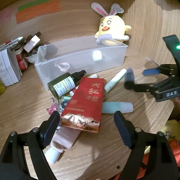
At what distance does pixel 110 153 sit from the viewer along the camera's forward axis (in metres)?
0.107

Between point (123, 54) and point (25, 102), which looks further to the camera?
point (123, 54)

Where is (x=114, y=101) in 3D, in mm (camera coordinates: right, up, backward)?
(48, -23, -162)

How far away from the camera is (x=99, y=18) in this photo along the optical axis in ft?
1.230

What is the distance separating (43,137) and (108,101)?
0.472ft

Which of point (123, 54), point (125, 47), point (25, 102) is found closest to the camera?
point (25, 102)

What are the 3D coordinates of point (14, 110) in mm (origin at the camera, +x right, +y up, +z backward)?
(-192, -55, -156)

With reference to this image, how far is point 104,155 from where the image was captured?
0.104 meters

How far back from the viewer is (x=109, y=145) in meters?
0.116

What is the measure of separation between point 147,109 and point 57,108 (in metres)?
0.192

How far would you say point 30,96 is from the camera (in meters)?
0.189

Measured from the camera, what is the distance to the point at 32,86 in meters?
0.217

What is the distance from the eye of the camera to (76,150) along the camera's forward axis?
11.2 centimetres

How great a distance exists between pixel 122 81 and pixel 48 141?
21.1 centimetres

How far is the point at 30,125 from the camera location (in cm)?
13.6

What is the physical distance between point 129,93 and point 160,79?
16.4 centimetres

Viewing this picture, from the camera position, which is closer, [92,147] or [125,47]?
[92,147]

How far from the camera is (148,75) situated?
0.239 m

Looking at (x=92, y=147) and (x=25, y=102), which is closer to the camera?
(x=92, y=147)

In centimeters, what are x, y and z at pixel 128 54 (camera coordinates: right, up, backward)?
(17.5, 16.0, -34.7)

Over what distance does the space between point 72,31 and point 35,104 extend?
38.9cm

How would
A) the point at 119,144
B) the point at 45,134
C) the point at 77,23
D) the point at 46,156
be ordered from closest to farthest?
1. the point at 45,134
2. the point at 46,156
3. the point at 119,144
4. the point at 77,23

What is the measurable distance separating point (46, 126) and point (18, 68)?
30.5 centimetres
